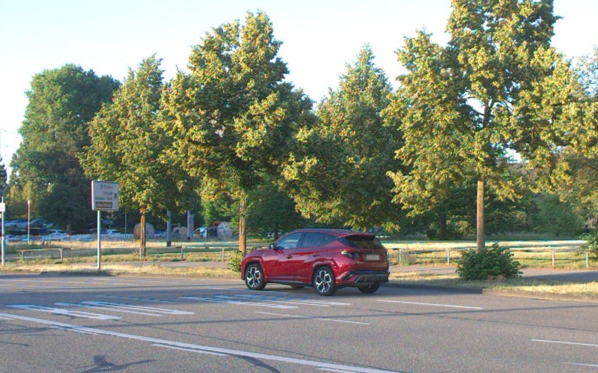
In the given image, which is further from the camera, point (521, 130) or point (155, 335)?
point (521, 130)

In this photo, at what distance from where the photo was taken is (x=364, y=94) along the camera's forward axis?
39186mm

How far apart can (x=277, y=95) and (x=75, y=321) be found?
59.9 ft

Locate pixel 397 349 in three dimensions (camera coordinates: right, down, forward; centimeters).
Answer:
(132, 208, 1176)

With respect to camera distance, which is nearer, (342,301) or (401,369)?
(401,369)

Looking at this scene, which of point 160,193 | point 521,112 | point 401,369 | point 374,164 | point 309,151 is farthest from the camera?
point 160,193

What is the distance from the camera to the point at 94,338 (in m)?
12.6

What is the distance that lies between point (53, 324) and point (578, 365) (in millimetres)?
8371

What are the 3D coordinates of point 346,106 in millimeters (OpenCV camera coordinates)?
(2103, -3377, 39272)

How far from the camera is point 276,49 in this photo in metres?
33.5

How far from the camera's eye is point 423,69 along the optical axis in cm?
2477

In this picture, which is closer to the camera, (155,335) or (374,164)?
(155,335)

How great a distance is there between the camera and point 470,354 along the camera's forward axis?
1131cm

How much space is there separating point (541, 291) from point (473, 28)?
26.6ft

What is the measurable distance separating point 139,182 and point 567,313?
3047 cm

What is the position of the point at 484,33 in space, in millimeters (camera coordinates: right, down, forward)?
(5647, -4439, 26986)

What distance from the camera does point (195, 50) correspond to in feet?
112

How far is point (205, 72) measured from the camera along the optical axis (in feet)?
107

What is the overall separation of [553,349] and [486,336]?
166 centimetres

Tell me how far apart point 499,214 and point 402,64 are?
4253cm

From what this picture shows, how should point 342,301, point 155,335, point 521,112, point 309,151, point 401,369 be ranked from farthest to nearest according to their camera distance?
point 309,151, point 521,112, point 342,301, point 155,335, point 401,369

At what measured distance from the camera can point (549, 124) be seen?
2592 centimetres

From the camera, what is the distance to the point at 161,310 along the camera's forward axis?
1736 cm
